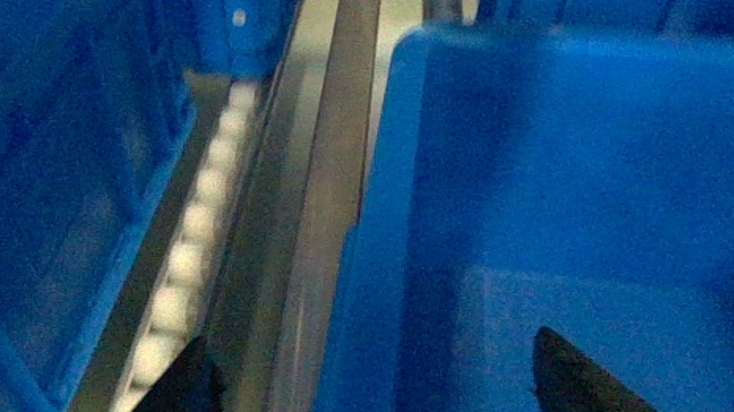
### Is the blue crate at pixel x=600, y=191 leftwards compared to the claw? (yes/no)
no

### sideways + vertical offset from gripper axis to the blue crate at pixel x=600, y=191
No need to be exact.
14 cm right; 9 cm down

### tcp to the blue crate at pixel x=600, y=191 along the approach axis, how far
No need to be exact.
about 22 cm

